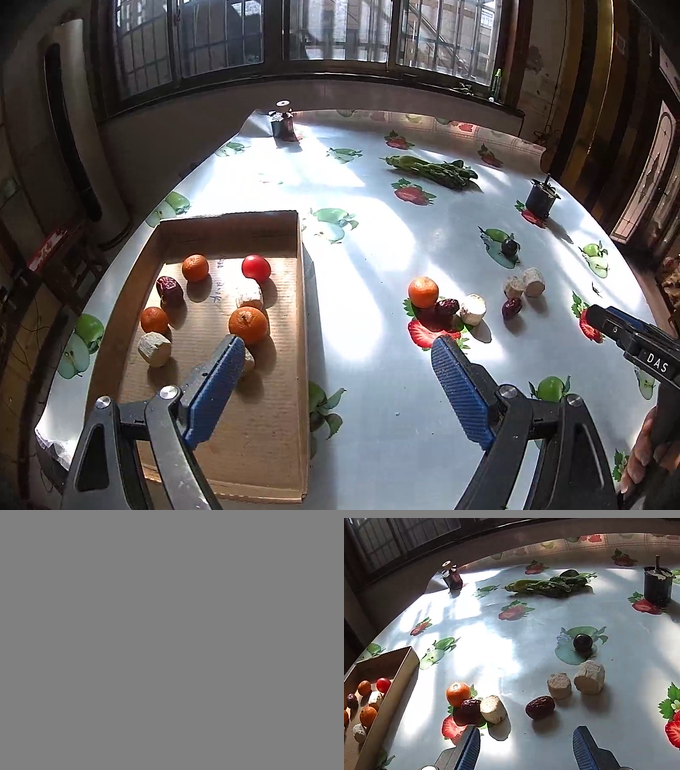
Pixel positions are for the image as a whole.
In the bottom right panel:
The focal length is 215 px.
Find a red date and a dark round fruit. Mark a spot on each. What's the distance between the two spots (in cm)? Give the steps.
Red date: at (540, 707), depth ~ 22.3 cm
Dark round fruit: at (583, 642), depth ~ 28.4 cm
Gap in the image plane ~ 10.0 cm
Depth gap = 28.4 - 22.3 = 6.1 cm
Straight-line distance = sqrt(gap in the image plane**2 + depth gap**2) = sqrt(10.0**2 + 6.1**2) = 11.7 cm
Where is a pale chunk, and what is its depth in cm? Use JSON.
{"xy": [493, 709], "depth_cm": 23.2}
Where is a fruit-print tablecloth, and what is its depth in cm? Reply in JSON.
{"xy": [633, 677], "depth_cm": 23.8}
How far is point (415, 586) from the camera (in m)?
1.474
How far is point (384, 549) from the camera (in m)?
1.450
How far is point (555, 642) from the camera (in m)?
0.322
